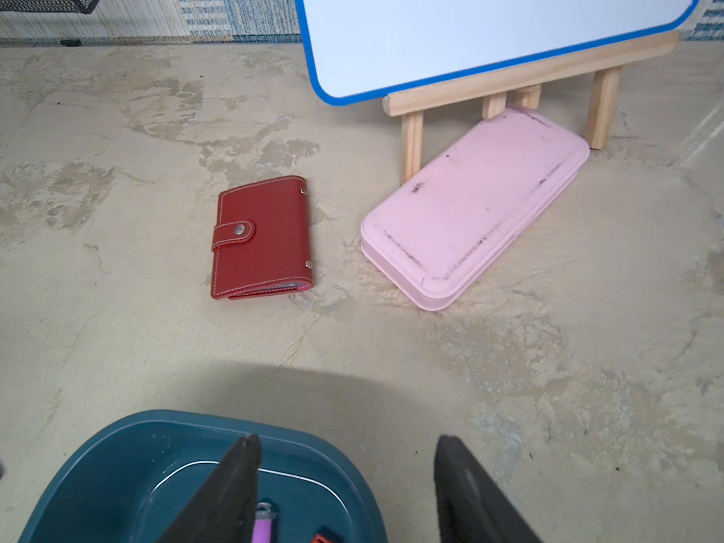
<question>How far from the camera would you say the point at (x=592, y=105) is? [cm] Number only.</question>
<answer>31.1</answer>
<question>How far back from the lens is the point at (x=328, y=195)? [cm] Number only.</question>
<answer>32.5</answer>
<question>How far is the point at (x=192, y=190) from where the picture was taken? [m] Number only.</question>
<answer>0.336</answer>
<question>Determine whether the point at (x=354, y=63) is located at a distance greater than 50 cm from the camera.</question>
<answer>No.</answer>
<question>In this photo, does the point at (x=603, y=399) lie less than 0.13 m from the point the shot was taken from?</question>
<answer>No.</answer>
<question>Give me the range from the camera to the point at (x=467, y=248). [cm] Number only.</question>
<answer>25.5</answer>
